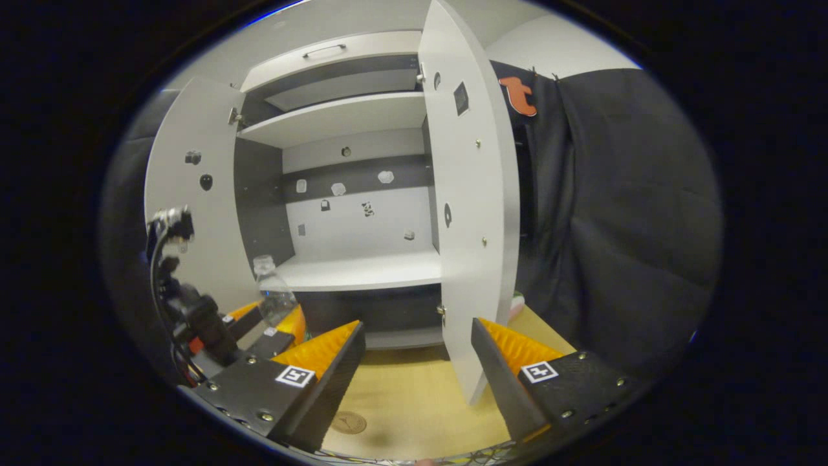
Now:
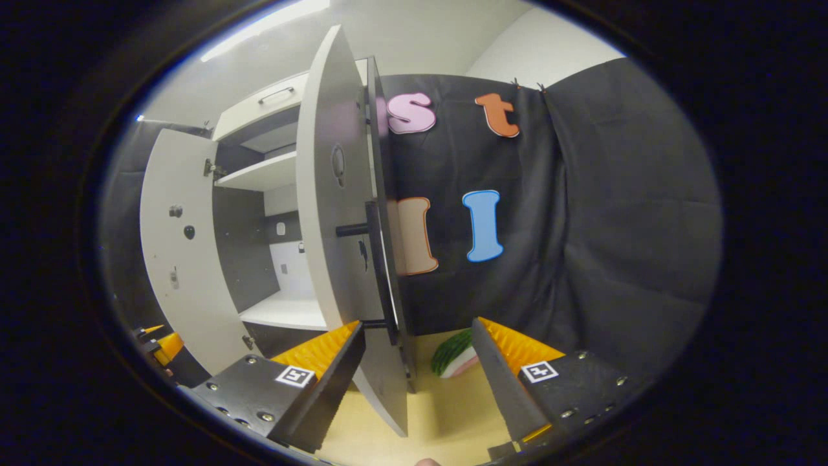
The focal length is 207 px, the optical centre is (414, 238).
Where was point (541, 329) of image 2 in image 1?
[547, 299]
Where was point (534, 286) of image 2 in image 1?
[544, 253]
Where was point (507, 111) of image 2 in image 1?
[526, 94]
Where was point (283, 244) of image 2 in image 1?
[302, 202]
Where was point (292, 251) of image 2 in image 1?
[313, 209]
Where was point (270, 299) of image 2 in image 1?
[285, 264]
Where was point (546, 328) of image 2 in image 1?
[552, 298]
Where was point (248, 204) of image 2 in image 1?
[267, 159]
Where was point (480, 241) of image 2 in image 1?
hidden
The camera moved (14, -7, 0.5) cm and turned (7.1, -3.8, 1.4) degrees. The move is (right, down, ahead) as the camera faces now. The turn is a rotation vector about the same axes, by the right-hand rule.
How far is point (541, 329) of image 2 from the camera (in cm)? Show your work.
Same point in image 1: (547, 299)
Lens distortion: too large to triangulate
Depth: about 80.7 cm
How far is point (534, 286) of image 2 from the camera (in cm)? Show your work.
Same point in image 1: (544, 253)
Lens distortion: too large to triangulate
Depth: about 76.5 cm
